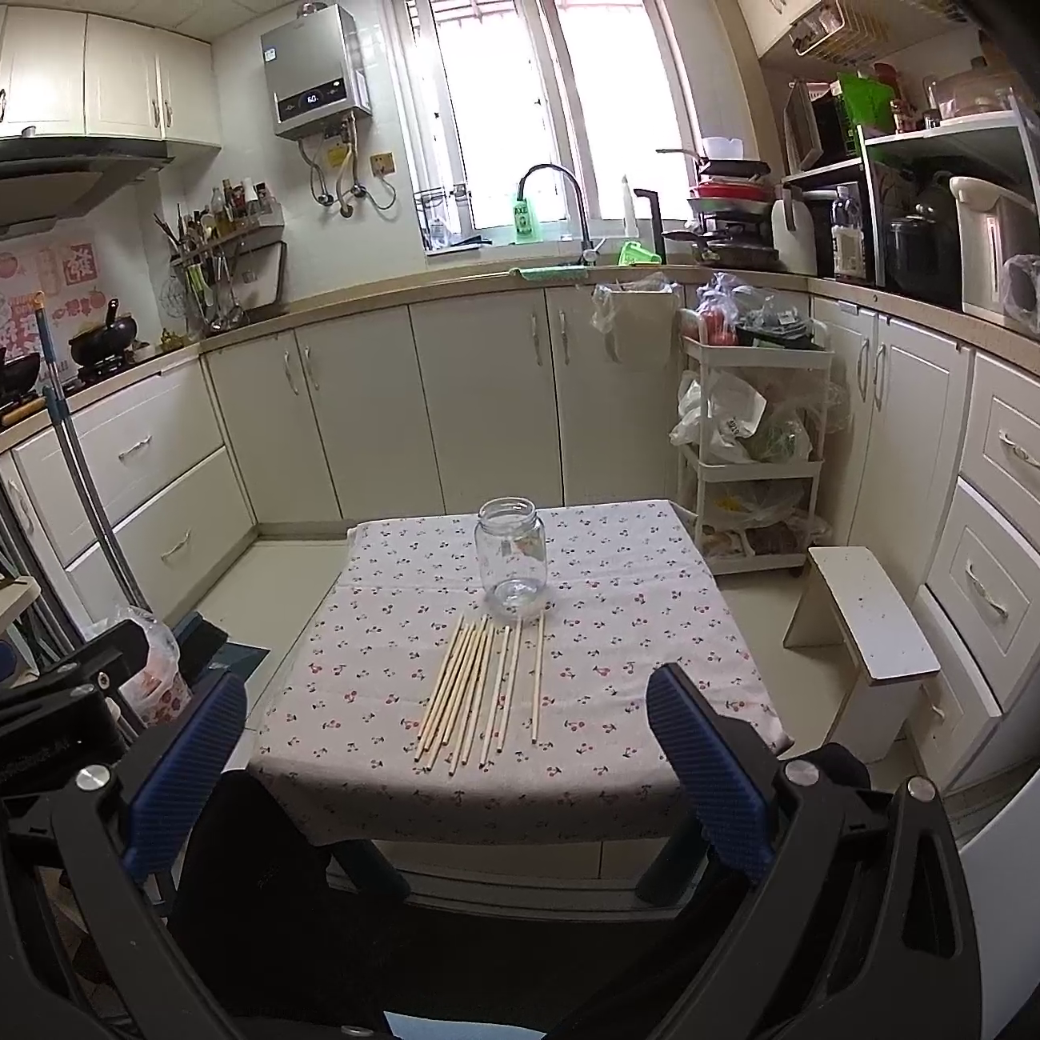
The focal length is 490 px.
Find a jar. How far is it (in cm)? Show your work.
Position in the image: (512, 557)
Endpoints: (478, 564), (547, 556)
Apparent span = √((547 − 478)² + (564 − 556)²) = 69 px
Actual span ≈ 8.2 cm
Depth = focal length × actual span / apparent span = 490 × 8.2 / 69 = 58.2 cm
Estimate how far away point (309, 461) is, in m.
1.588
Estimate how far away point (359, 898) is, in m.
0.647
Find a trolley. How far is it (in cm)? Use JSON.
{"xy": [748, 447], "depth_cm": 99.7}
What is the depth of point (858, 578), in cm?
71.4
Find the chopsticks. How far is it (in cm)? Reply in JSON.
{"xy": [479, 688], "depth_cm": 48.9}
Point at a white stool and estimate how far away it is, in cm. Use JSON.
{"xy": [860, 633], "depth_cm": 60.6}
